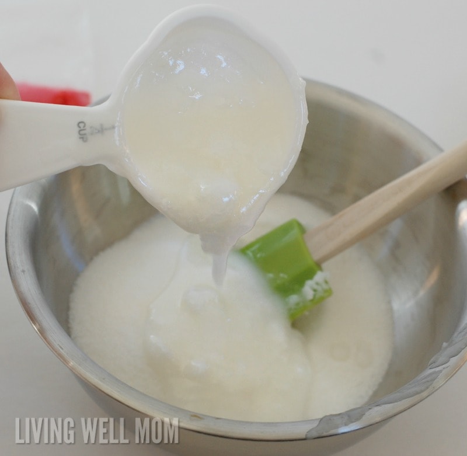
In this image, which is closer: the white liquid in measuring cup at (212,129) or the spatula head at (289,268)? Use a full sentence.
Comparing the white liquid in measuring cup at (212,129) with the spatula head at (289,268), the nearer to the camera is the white liquid in measuring cup.

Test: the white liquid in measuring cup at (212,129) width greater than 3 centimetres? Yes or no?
Yes.

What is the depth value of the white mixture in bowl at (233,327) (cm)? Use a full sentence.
The camera sees the white mixture in bowl at (233,327) at a depth of 36.9 centimetres.

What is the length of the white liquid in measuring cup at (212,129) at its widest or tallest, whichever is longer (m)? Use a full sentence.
The span of the white liquid in measuring cup at (212,129) along its longest direction is 0.093 metres.

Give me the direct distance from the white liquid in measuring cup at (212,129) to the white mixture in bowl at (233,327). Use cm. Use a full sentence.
The direct distance between the white liquid in measuring cup at (212,129) and the white mixture in bowl at (233,327) works out to 9.0 centimetres.

